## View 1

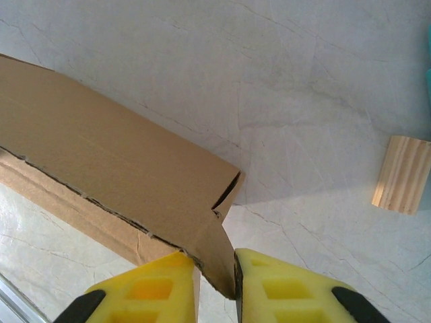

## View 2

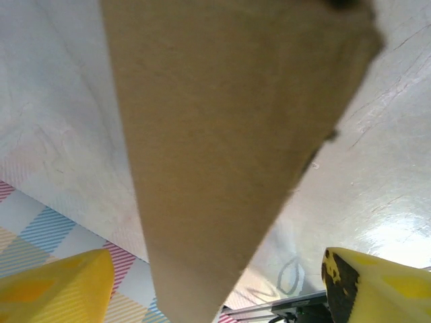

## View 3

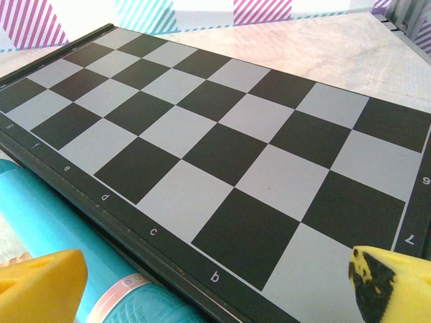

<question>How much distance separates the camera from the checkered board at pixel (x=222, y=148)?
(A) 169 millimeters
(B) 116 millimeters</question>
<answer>(A) 169 millimeters</answer>
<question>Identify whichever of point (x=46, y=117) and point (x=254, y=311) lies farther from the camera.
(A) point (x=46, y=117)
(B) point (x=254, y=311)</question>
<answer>(A) point (x=46, y=117)</answer>
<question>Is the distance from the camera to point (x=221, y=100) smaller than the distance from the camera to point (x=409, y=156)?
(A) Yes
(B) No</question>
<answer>(B) No</answer>
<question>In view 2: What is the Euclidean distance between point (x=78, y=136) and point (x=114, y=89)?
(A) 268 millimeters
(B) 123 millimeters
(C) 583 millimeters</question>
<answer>(B) 123 millimeters</answer>
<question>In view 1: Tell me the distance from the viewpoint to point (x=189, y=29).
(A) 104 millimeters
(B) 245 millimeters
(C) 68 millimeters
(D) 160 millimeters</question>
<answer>(B) 245 millimeters</answer>
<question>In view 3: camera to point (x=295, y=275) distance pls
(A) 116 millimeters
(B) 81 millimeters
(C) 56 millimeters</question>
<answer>(A) 116 millimeters</answer>
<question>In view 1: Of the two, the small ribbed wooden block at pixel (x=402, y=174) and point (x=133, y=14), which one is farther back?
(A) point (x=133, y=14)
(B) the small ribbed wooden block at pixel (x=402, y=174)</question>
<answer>(A) point (x=133, y=14)</answer>
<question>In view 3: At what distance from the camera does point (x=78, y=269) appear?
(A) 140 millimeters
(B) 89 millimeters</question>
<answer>(B) 89 millimeters</answer>
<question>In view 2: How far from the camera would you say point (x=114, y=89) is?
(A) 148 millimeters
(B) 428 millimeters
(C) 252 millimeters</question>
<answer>(C) 252 millimeters</answer>
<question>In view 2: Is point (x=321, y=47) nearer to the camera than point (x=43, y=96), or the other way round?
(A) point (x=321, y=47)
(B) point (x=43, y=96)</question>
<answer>(A) point (x=321, y=47)</answer>
